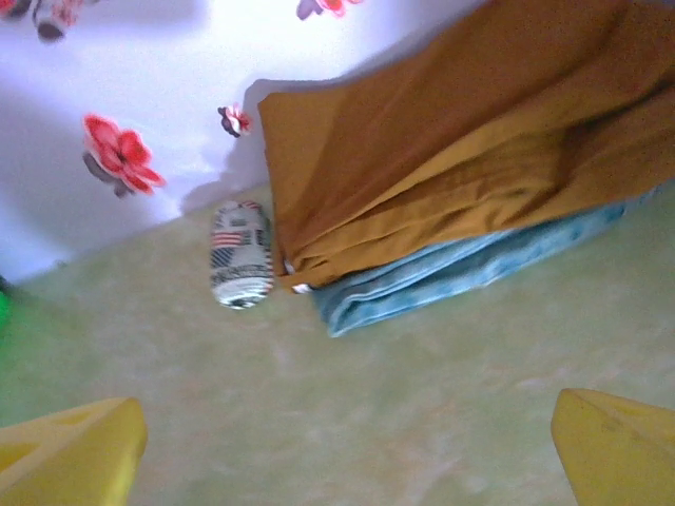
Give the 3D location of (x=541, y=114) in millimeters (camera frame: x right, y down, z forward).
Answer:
(150, -104, 303)

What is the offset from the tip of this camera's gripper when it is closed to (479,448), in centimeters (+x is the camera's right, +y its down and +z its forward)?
(8.9, 9.1, 17.4)

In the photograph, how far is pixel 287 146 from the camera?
1.349 feet

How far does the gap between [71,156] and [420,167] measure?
0.44m

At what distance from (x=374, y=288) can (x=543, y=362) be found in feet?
0.44

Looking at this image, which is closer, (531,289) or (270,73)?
(531,289)

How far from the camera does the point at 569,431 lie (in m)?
0.09

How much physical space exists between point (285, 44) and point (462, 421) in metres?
0.41

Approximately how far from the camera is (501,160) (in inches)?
12.49

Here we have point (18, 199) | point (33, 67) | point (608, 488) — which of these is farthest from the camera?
point (18, 199)

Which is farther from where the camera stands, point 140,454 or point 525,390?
point 525,390

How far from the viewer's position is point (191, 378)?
389 mm

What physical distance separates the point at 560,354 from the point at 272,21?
0.41 metres

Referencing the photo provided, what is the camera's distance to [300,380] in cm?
34.7

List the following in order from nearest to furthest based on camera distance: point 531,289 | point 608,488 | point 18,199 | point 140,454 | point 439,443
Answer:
1. point 608,488
2. point 140,454
3. point 439,443
4. point 531,289
5. point 18,199

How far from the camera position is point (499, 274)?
13.10 inches

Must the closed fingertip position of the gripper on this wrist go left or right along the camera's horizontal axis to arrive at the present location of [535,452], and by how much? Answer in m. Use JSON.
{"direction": "right", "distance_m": 0.120}

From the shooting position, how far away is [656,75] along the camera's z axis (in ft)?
0.93

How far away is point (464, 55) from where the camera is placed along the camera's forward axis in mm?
393

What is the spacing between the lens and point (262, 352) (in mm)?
380

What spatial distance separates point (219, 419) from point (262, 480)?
0.229ft

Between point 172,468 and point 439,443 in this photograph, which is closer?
point 439,443

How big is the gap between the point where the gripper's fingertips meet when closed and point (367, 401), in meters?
0.23

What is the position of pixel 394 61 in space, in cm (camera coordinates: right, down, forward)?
(6.3, -22.3, 47.4)

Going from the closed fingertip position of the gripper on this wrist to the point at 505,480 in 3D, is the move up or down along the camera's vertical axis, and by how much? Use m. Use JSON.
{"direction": "down", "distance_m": 0.103}

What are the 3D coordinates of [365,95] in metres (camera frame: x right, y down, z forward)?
(0.026, -0.167, 0.432)

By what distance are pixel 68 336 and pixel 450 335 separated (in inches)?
18.04
